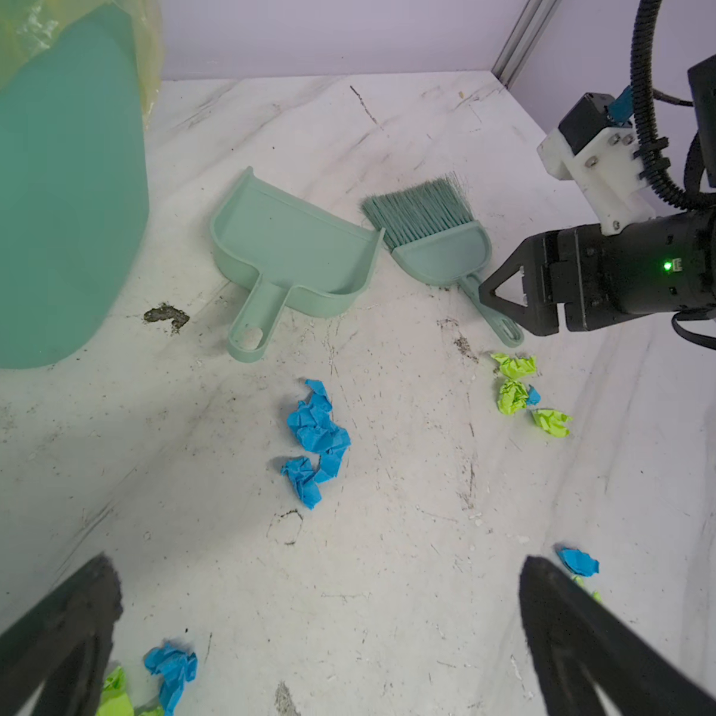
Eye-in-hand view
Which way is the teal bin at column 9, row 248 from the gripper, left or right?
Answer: Left, no doubt.
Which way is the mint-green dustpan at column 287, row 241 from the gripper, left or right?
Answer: Left, no doubt.
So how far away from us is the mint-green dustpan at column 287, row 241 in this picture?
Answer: Its depth is about 14.6 inches.
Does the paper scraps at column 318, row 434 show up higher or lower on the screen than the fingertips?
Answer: In the photo, the paper scraps at column 318, row 434 appears higher than the fingertips.
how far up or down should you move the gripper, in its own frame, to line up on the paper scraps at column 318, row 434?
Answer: It's 3.3 inches down in the gripper's frame.
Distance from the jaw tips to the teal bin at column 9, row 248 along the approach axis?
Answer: 4.8 inches forward.
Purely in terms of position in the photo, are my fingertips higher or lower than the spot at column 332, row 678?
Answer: The fingertips are higher in the photo.
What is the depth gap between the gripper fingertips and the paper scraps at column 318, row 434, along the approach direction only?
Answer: Close to 6.5 inches.
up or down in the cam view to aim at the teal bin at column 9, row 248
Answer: Go up.
